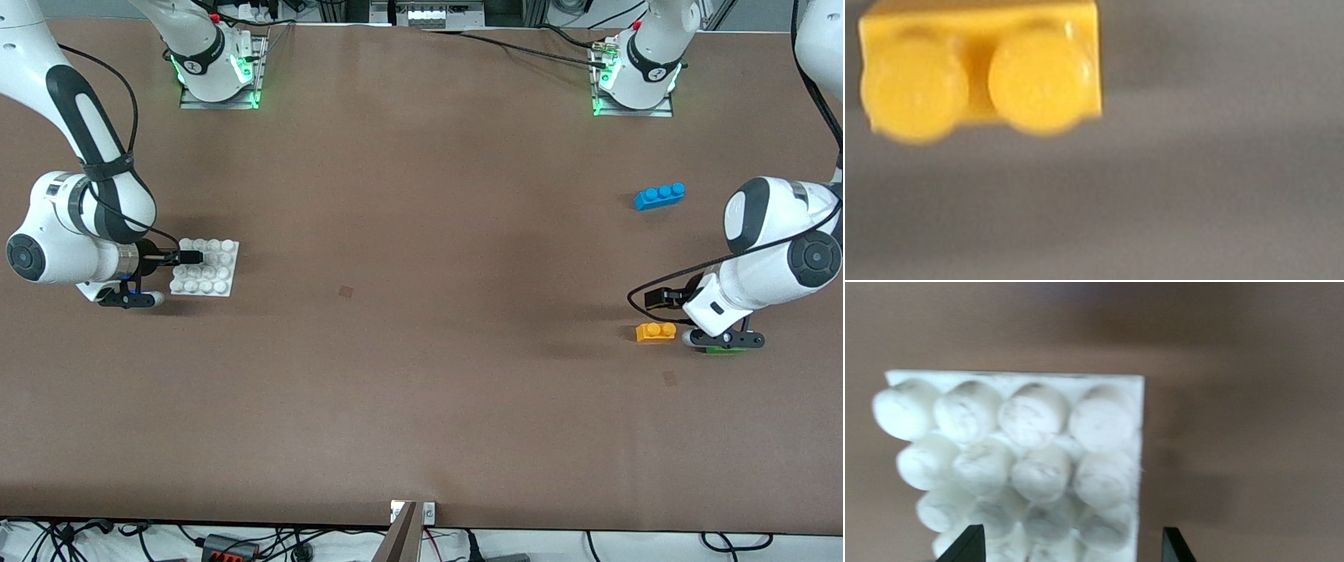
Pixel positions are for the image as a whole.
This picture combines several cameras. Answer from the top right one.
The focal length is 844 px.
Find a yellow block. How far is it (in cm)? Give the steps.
Location: (980, 64)
Edges: (863, 70), (1100, 56)
Apparent size = sqrt((1100 - 863)**2 + (70 - 56)**2) = 237 px
True size ~ 6.0 cm
Depth = focal length * true size / apparent size = 844 * 6.0 / 237 = 21.4 cm
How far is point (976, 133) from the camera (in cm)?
26.3
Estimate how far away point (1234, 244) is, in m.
0.276
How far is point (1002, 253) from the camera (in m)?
0.272
